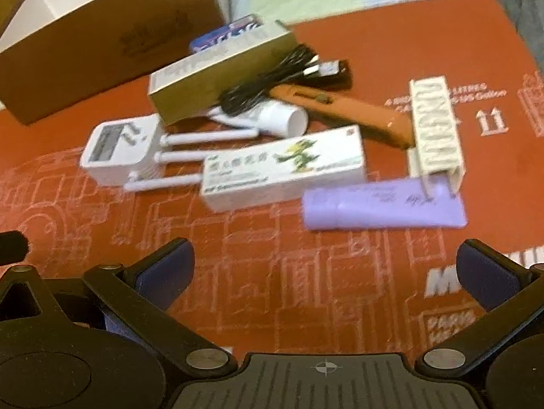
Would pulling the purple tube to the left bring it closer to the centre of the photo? Yes.
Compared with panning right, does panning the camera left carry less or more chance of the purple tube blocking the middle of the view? Less.
